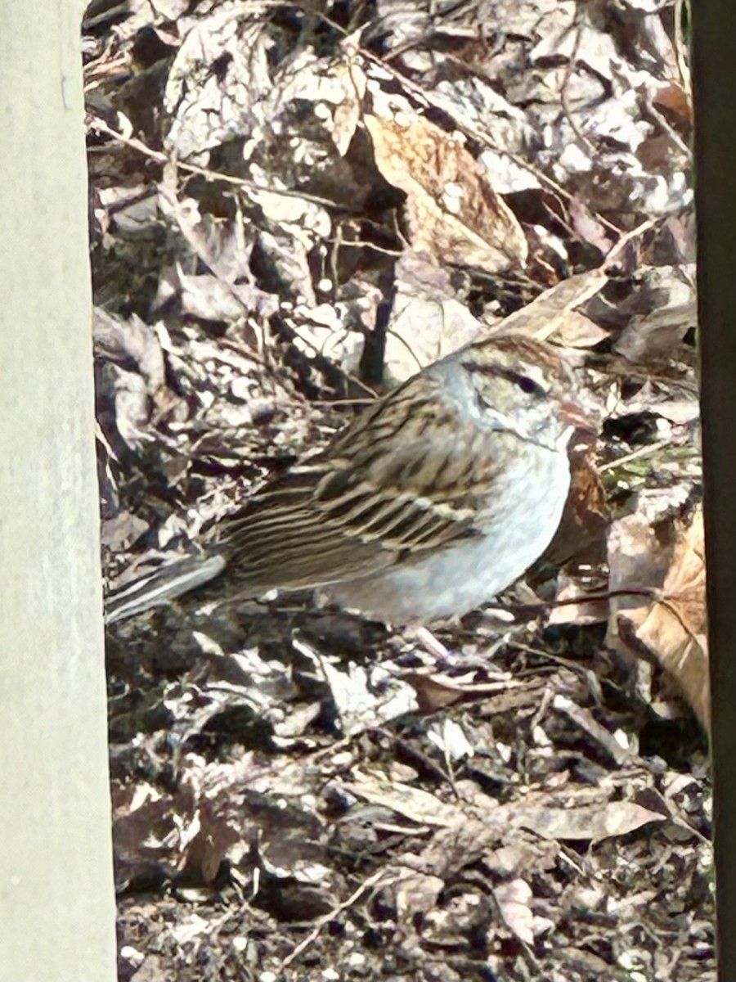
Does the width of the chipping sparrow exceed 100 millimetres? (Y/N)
N

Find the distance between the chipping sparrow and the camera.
around 435 millimetres

